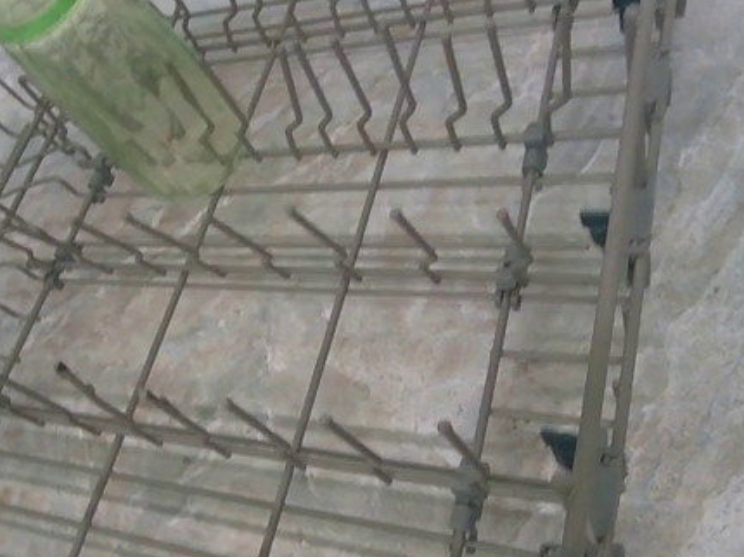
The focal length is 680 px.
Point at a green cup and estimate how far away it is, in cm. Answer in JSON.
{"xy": [109, 68], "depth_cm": 32.3}
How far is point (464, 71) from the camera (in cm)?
44.9
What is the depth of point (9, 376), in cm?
46.7
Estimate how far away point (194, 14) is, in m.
0.544
